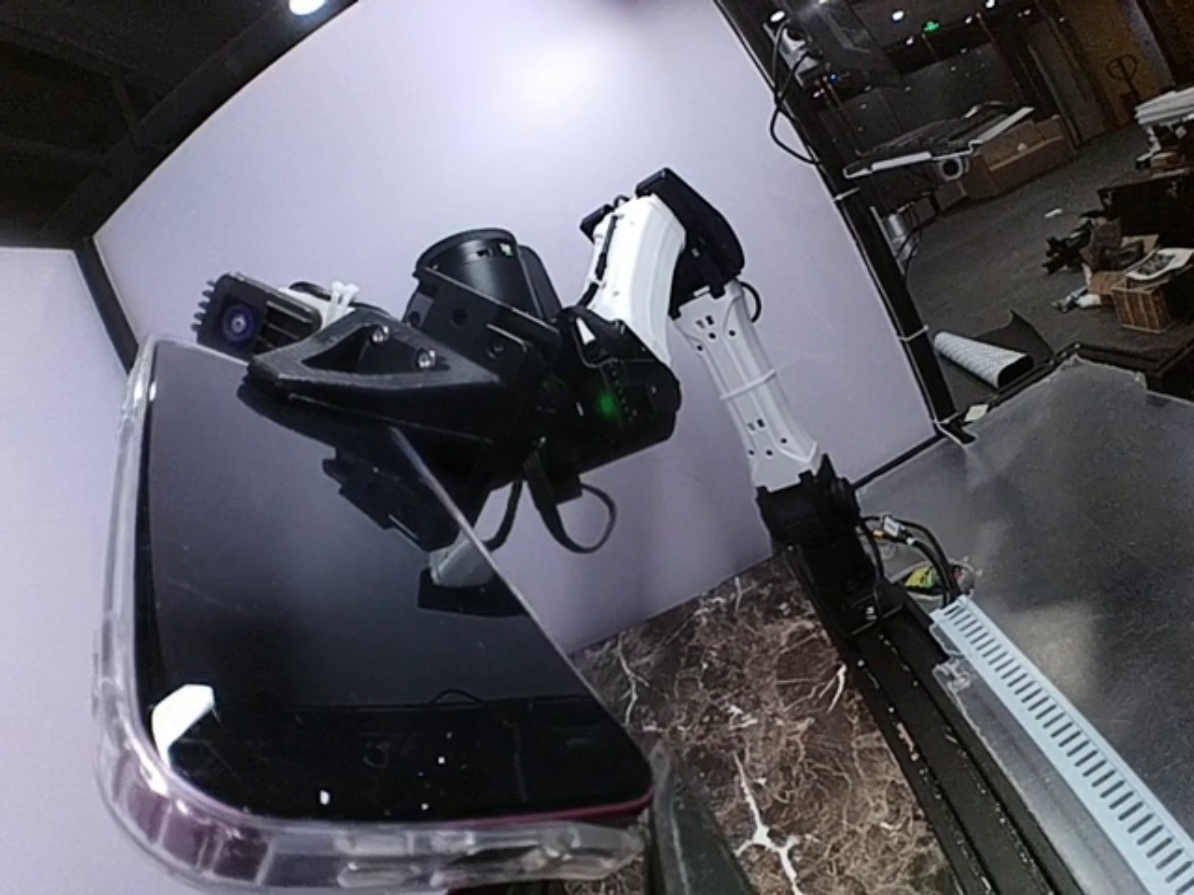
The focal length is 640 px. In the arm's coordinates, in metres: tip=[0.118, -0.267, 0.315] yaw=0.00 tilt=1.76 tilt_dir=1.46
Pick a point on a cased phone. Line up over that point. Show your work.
Cased phone: at (319, 616)
Going straight down, the gripper lands at: (597, 788)
Error right in the picture ≈ -0.014 m
Error up in the picture ≈ -0.009 m (as if seen from straight overhead; perspective puts the point's pixel above the landing spot)
Picture right, in the arm's axes = (cos(yaw), sin(yaw)) = (cos(0.00), sin(0.00)) = (1.000, 0.000)
Picture up, in the arm's axes = (-sin(yaw), cos(yaw)) = (0.000, 1.000)
Move = error right * picture right + error up * picture up = -0.014 * (1.000, 0.000) + (-0.009) * (0.000, 1.000) = (-0.014, -0.009) m
Target = tip + move = (0.118, -0.267) + (-0.014, -0.009) = (0.104, -0.276) m
Distance to move = sqrt((-0.014)^2 + (-0.009)^2) = 0.017 m
Lined up before the move (within 0.02 m)? 0.017 < 0.02, so yes
